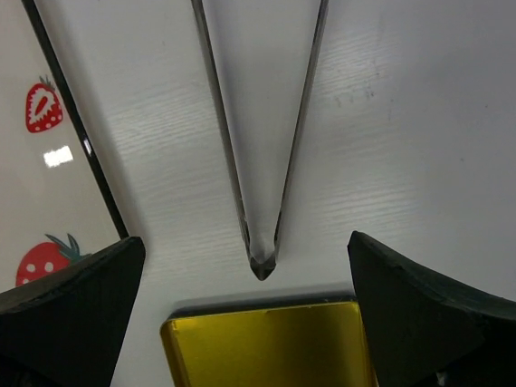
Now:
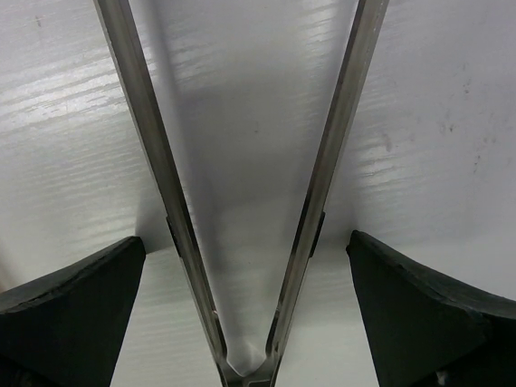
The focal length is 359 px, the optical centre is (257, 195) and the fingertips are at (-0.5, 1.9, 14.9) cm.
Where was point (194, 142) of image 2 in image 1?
[233, 94]
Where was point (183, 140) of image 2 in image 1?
[227, 92]
